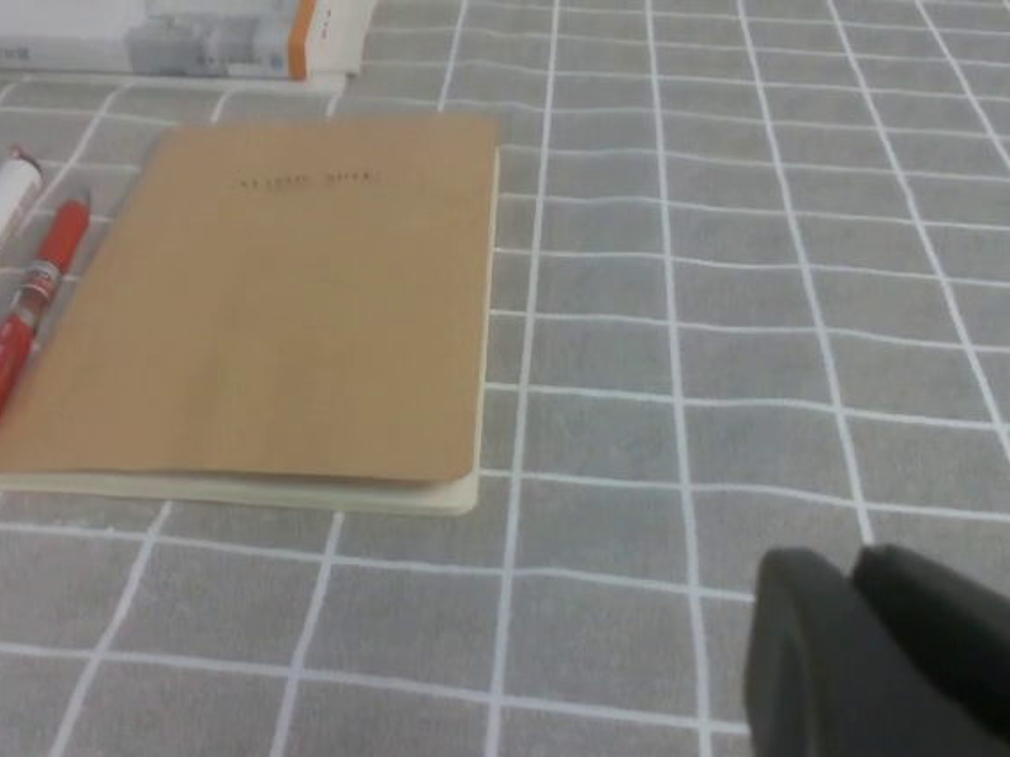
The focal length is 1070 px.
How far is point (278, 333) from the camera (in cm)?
33.7
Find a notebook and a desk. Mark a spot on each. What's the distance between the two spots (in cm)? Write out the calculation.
Notebook: pixel (269, 303), depth ~ 35.0 cm
Desk: pixel (673, 531), depth ~ 28.8 cm
Gap in the image plane ~ 13.7 cm
Depth gap = 35.0 - 28.8 = 6.2 cm
Distance = sqrt(gap in the image plane**2 + depth gap**2) = sqrt(13.7**2 + 6.2**2) = 15.0 cm
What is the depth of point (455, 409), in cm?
31.0
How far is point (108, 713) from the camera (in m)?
0.248
